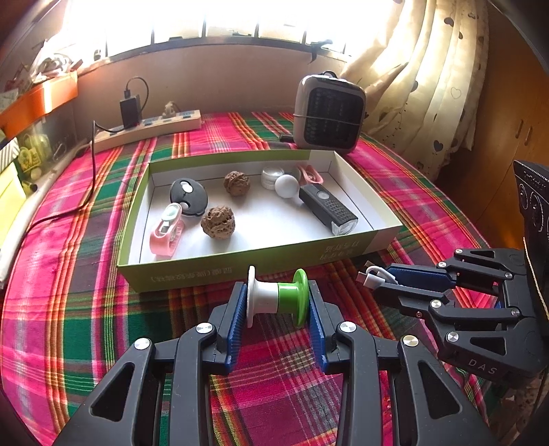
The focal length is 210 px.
How far into the scene is the black disc at <189, 197>, counting from the camera? Give it in m. Digits only.
0.190
What's the camera's distance to the white ball at <287, 185>? Give it in m. Digits only.
0.223
Range to the small grey heater at <328, 115>? Give it in m. Digits only.
0.286
i need the depth for the black bike light at <328, 209>
Give it in m. Digits only.
0.194
Between the small grey heater at <328, 115> and the black disc at <189, 197>, what's the distance? Give it in m. Digits only.
0.243
